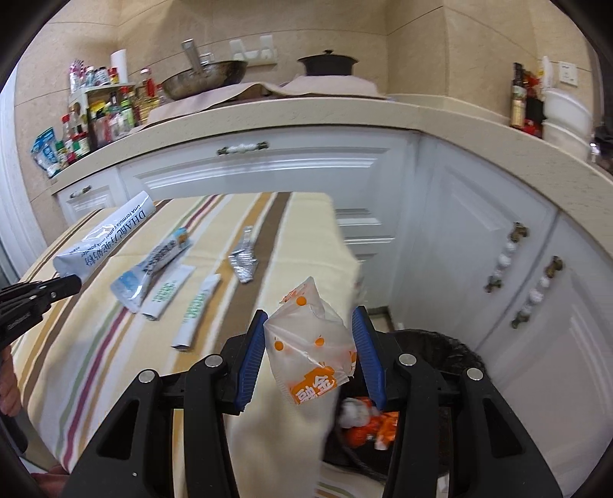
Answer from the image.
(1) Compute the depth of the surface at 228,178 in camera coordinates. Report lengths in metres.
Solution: I'd estimate 0.527 metres.
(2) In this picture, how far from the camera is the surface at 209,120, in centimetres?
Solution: Maybe 41.8 centimetres.
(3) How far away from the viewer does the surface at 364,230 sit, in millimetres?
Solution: The depth is 646 millimetres.
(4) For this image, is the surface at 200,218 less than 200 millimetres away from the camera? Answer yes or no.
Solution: No.
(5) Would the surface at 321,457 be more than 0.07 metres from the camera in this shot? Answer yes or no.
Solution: Yes.
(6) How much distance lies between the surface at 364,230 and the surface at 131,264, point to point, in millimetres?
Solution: Estimated: 565 millimetres.
